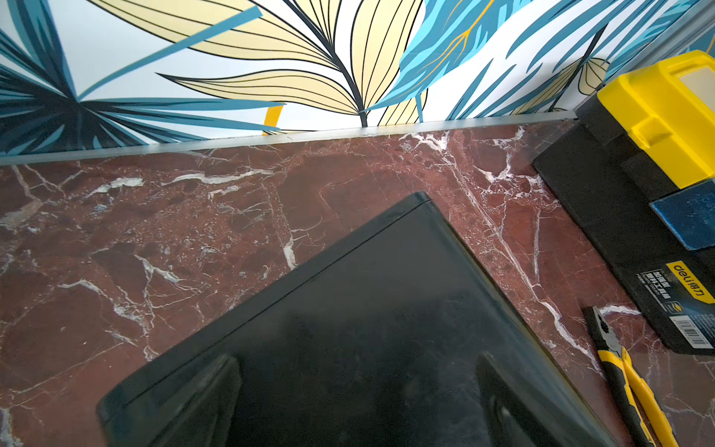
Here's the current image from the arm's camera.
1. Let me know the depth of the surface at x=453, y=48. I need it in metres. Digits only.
0.351
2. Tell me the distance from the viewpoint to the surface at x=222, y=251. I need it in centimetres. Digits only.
29.4
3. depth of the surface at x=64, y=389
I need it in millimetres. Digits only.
224
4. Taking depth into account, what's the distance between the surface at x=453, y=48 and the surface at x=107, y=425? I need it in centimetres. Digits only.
45.5
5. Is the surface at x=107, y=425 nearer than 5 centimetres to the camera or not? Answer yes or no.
no
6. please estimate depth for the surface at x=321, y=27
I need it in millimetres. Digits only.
281
